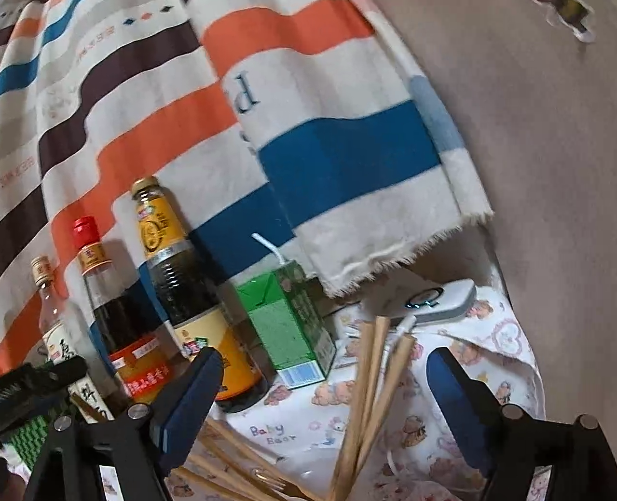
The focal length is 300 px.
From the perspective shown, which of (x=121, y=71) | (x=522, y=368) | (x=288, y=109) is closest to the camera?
(x=288, y=109)

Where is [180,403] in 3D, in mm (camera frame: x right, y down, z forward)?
(-38, 44, 73)

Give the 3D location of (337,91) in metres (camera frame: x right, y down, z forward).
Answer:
(0.023, -0.135, 0.224)

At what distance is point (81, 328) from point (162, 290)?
6.51 inches

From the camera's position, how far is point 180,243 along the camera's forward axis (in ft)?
0.853

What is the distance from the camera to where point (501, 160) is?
0.576 ft

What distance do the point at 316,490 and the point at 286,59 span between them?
35.1 cm

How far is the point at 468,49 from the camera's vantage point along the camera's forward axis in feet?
0.480

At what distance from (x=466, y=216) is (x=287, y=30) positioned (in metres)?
0.225

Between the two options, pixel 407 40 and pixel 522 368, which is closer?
pixel 407 40

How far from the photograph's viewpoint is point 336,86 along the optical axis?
0.224 meters

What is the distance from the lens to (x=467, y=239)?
0.267 meters

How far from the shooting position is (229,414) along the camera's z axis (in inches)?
9.72

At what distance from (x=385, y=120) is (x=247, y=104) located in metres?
0.113

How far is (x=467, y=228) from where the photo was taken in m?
0.263

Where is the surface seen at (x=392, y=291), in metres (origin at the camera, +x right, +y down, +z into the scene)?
(0.099, 0.047, 0.337)

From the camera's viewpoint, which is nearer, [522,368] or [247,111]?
[247,111]

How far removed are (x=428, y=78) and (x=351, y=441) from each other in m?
0.273

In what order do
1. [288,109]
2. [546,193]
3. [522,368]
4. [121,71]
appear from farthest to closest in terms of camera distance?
1. [121,71]
2. [522,368]
3. [288,109]
4. [546,193]

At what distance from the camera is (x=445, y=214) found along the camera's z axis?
22.3 centimetres

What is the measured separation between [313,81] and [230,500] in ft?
1.379

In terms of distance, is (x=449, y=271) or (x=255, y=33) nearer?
(x=255, y=33)

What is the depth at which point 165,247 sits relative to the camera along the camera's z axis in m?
0.251
